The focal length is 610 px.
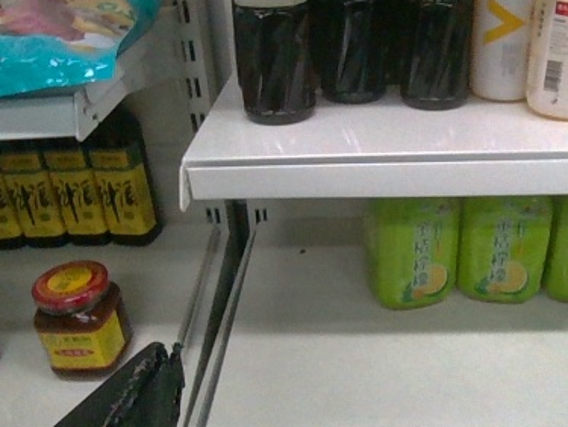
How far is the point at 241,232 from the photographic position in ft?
3.057

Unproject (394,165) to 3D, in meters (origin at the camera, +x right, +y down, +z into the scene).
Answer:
(0.086, -0.038, 0.472)

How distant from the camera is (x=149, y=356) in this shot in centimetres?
9.5

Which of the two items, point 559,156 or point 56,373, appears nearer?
point 559,156

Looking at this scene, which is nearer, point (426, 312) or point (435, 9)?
point (435, 9)

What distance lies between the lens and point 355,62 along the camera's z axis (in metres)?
0.561

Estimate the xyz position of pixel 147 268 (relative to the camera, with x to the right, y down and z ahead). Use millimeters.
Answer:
(-177, 73, 834)

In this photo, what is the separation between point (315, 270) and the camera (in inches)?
31.65

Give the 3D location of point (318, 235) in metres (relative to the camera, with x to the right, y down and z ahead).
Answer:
(0.050, 0.031, 0.875)

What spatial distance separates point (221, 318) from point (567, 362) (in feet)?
1.338

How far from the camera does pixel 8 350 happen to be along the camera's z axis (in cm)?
71.7

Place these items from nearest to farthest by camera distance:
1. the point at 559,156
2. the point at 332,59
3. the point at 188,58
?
the point at 559,156 < the point at 332,59 < the point at 188,58

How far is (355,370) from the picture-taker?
0.642m

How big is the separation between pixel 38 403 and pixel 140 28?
387mm

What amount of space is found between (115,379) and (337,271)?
71.3 centimetres

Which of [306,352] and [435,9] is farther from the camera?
[306,352]

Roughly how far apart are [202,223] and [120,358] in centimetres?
28.2

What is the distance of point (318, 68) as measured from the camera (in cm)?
58.5

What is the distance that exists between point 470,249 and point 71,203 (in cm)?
53.0

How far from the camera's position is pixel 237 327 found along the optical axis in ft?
2.369

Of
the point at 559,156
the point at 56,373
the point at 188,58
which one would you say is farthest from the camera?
the point at 188,58

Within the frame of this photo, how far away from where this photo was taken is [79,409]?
85 millimetres

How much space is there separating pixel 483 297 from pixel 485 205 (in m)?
0.127
